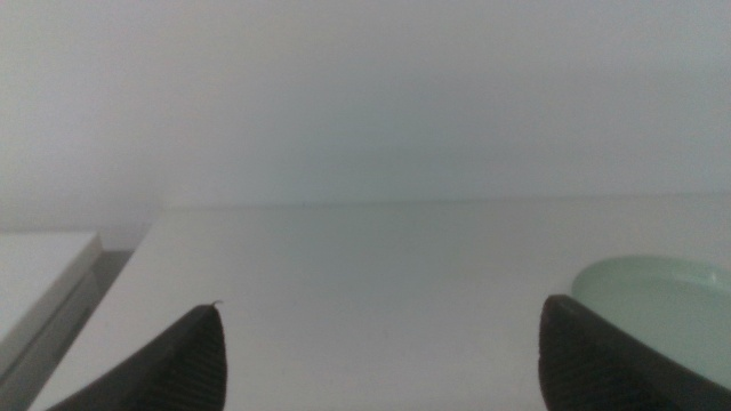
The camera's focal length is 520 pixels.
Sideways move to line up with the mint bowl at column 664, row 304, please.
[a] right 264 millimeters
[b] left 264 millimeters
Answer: [a]
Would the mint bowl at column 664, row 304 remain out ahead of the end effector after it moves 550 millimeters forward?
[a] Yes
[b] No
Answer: [b]
